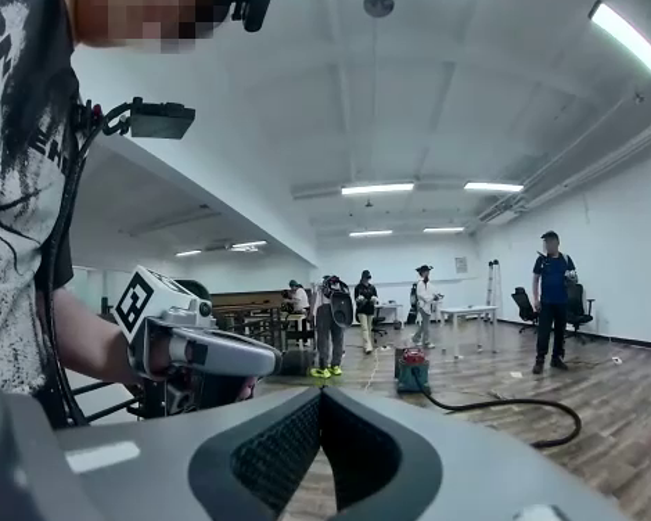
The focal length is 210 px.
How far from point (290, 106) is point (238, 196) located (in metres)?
1.52

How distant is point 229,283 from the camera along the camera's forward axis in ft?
19.48

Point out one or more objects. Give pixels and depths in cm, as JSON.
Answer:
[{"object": "vacuum cleaner", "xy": [413, 372], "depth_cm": 185.9}]

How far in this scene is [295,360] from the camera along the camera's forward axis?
291.2cm

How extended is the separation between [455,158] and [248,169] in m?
3.78

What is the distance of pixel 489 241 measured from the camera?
523.6 cm

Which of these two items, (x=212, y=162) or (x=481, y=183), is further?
(x=481, y=183)

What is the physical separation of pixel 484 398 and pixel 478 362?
1.19m

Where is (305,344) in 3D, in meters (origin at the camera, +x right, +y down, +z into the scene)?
(-0.391, 1.618, 3.826)

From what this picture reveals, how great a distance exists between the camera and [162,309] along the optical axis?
0.19 metres

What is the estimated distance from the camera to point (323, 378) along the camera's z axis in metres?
2.46

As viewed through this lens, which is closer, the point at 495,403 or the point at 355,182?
the point at 495,403

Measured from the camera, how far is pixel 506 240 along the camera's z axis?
4.67m

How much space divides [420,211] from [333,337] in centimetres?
449.1

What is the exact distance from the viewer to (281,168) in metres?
4.05

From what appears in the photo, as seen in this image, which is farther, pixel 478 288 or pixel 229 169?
pixel 478 288

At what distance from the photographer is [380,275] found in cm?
570.7

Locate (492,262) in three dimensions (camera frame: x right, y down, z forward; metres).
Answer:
(4.725, -0.054, 5.054)
